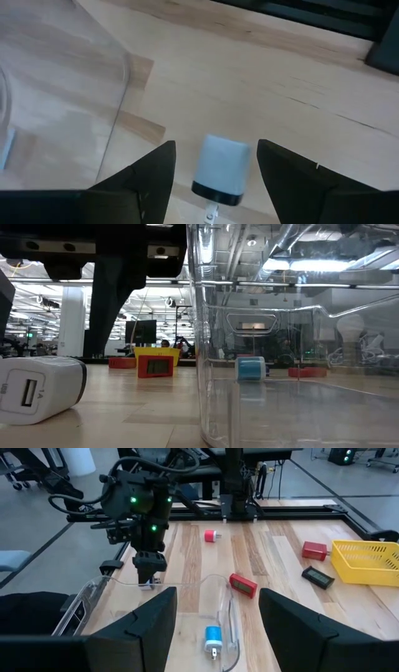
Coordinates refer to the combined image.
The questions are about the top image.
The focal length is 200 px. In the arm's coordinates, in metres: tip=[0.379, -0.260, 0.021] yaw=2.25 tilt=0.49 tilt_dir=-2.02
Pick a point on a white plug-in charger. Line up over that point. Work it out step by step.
White plug-in charger: at (221, 169)
Spot straight below the gripper: (220, 148)
Error right in the picture ~ 0.001 m
Error up in the picture ~ -0.012 m
Picture right, in the arm's axes = (cos(yaw), sin(yaw)) = (cos(2.25), sin(2.25)) = (-0.628, 0.778)
Picture up, in the arm's axes = (-sin(yaw), cos(yaw)) = (-0.778, -0.628)
Move = error right * picture right + error up * picture up = 0.001 * (-0.628, 0.778) + (-0.012) * (-0.778, -0.628) = (0.009, 0.008) m
New position = tip + move = (0.379, -0.260) + (0.009, 0.008) = (0.388, -0.252) m
Length of the move = sqrt(0.009**2 + 0.008**2) = 0.012 m
Lined up before the move (within 0.02 m)? 0.012 < 0.02, so yes
